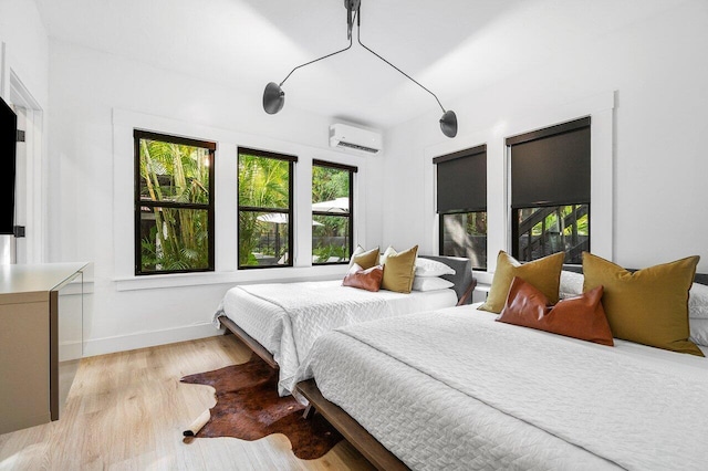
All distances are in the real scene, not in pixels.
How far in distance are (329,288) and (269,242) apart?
3.77 feet

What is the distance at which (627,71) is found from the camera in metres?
2.59

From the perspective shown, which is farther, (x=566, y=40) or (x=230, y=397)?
(x=566, y=40)

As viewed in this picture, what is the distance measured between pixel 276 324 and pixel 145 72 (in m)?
2.80

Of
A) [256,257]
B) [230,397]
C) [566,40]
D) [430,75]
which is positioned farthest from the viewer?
[256,257]

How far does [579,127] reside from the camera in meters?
2.87

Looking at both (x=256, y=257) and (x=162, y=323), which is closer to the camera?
(x=162, y=323)

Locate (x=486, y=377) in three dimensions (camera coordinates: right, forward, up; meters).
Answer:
(0.51, 1.32, -0.55)

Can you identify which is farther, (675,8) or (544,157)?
(544,157)

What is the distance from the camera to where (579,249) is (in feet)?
9.79

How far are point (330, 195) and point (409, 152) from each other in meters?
1.23

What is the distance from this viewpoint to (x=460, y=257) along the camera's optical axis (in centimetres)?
406

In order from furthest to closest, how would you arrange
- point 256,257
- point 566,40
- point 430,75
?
point 256,257
point 430,75
point 566,40

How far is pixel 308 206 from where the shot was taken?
14.2 feet

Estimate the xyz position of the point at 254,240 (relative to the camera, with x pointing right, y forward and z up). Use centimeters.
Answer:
(-119, 407, -6)

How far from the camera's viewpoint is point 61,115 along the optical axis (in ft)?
9.61

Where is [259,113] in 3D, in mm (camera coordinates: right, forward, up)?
(-1106, 3961, 1429)

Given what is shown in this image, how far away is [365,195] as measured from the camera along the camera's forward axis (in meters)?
4.88

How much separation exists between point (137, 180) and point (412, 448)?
3.41 m

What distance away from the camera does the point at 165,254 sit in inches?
139

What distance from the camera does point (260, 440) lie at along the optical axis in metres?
1.85

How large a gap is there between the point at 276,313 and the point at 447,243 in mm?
2479

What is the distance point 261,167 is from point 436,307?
259 cm
